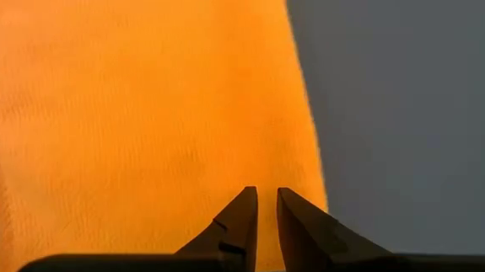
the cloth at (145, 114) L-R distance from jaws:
5.6 cm left
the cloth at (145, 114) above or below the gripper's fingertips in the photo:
above
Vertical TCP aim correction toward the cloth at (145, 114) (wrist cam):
up
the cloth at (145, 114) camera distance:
13.1 cm
